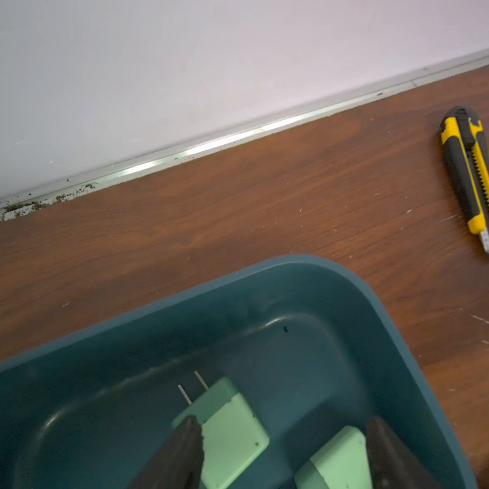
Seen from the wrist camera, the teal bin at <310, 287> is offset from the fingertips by 2.1 cm right.
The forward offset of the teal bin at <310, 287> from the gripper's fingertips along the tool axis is 9.2 cm.
